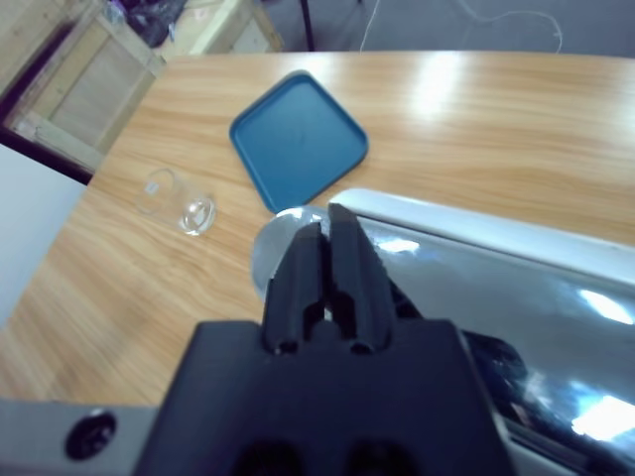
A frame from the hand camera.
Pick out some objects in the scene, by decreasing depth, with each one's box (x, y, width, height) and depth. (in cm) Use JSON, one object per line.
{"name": "wooden crate", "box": [155, 0, 128, 61], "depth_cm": 105.4}
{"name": "wooden crate", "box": [4, 0, 160, 173], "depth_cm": 77.0}
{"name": "blue square plate", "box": [229, 71, 139, 142], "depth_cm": 45.1}
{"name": "clear glass cup", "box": [136, 169, 79, 66], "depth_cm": 44.8}

